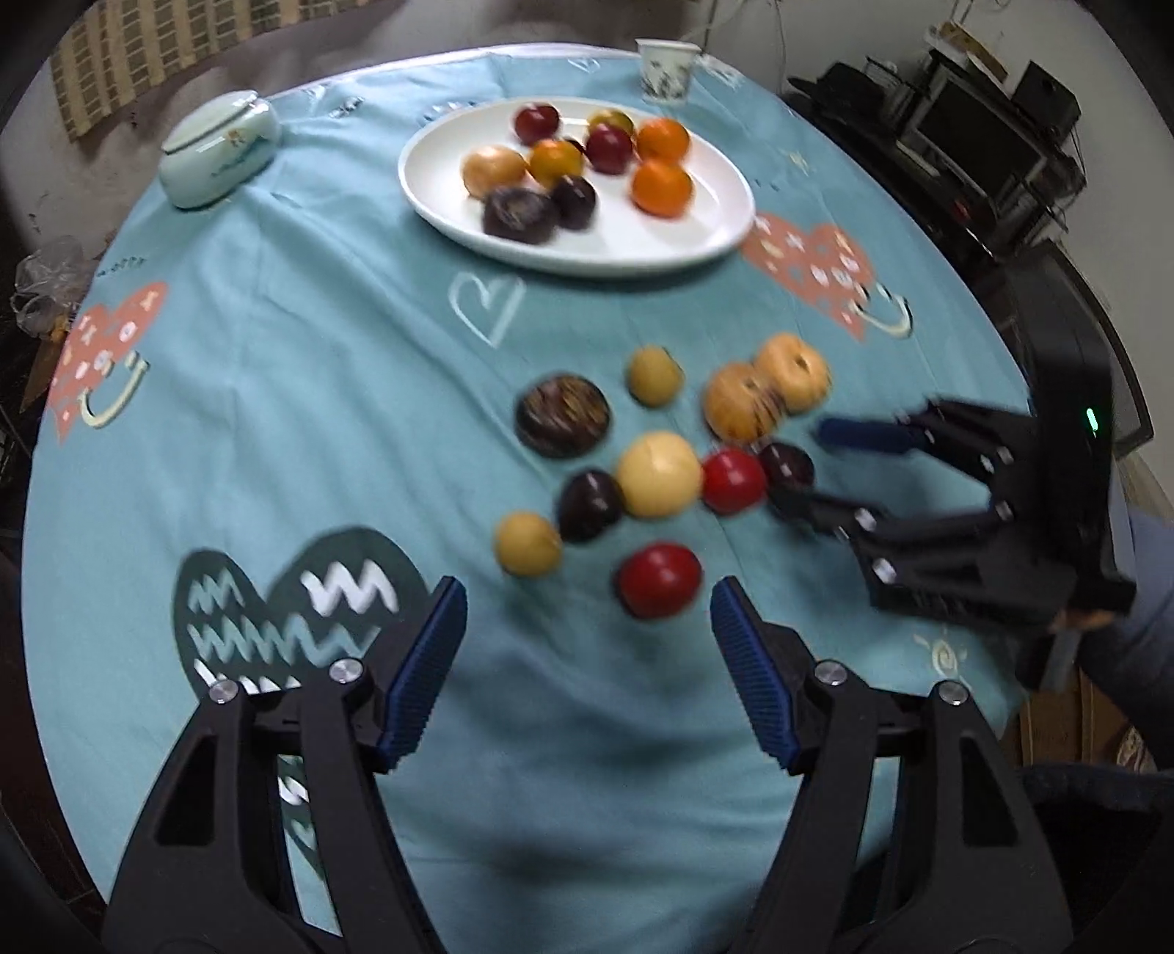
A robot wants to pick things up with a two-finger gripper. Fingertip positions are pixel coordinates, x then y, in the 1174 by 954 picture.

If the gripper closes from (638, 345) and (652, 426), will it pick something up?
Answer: Yes

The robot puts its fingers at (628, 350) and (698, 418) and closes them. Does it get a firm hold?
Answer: No

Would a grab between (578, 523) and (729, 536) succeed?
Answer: No

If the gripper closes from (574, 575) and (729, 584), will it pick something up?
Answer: Yes

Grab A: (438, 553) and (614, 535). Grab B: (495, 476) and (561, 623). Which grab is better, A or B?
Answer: B

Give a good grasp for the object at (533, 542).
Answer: [[519, 630], [533, 472]]

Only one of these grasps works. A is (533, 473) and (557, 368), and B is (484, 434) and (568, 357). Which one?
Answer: A

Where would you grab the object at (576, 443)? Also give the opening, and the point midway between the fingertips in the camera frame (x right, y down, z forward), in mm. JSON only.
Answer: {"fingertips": [[517, 471], [605, 379]], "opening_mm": 65, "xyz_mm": [-11, -20, 207]}

